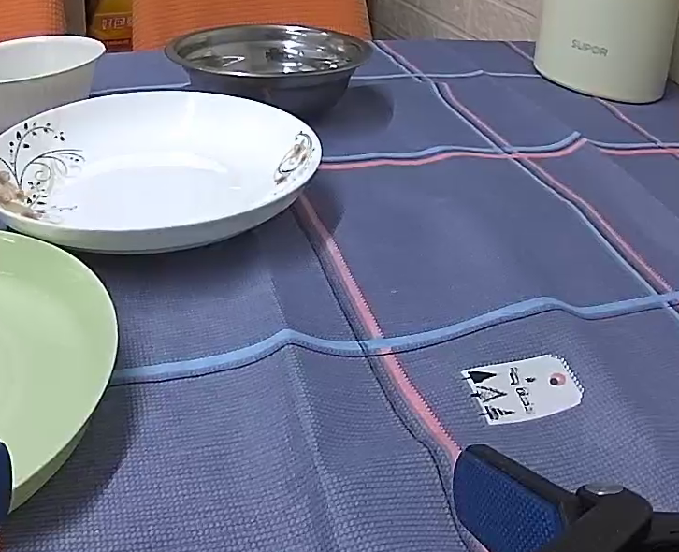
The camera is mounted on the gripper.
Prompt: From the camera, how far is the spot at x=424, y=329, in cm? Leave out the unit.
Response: 28

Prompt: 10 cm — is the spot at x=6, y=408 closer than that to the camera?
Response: No.

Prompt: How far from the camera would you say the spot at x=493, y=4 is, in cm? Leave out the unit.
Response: 96

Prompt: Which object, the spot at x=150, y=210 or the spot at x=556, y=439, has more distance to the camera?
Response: spot at x=150, y=210

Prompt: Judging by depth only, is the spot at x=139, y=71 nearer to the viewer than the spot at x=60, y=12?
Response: Yes.

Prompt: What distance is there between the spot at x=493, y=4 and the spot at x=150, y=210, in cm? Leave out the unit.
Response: 78

